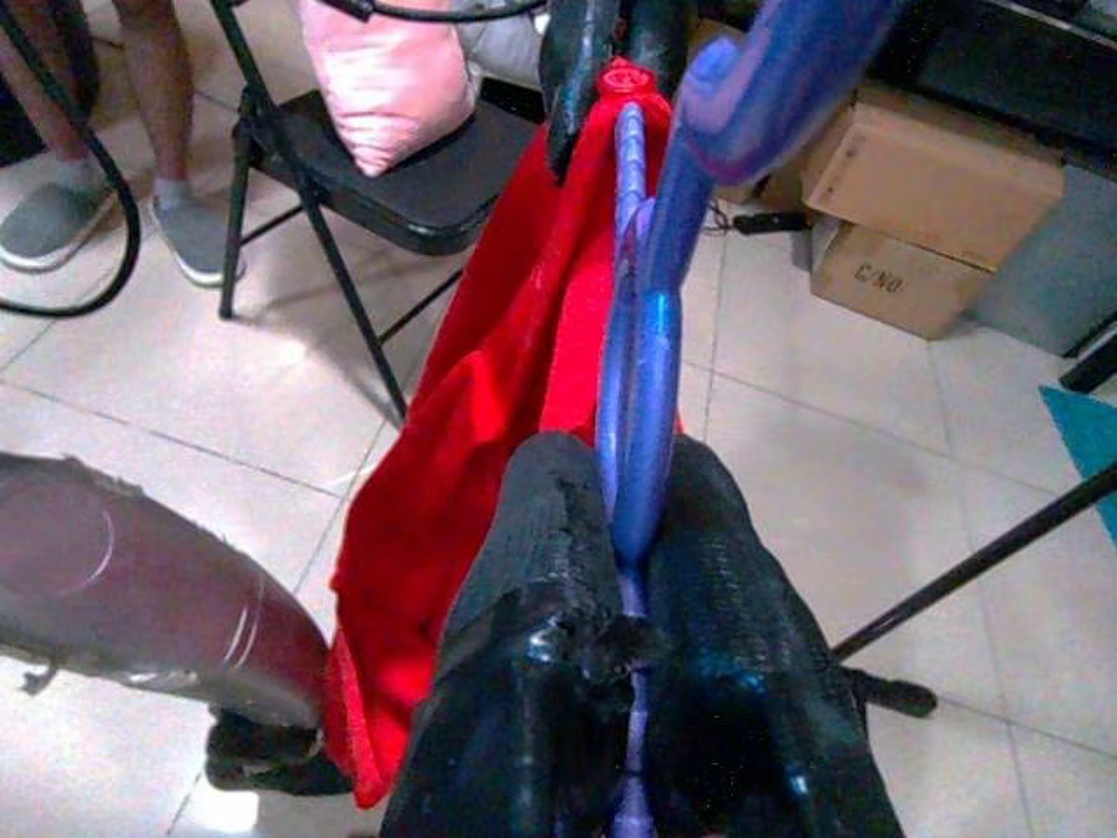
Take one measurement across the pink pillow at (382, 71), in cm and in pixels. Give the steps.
Actual size ≈ 19.7 cm
Edges: (324, 92), (459, 46)
Apparent size = sqrt((459 - 324)^2 + (92 - 46)^2) = 143 px
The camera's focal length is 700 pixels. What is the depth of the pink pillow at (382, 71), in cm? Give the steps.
Distance = focal length * actual size / apparent size = 700 * 19.7 / 143 = 96.4 cm
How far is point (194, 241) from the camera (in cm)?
120.4
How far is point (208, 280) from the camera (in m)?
1.18
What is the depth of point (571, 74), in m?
0.15
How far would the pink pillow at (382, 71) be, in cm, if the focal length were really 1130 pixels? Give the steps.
Distance = focal length * actual size / apparent size = 1130 * 19.7 / 143 = 155.7 cm
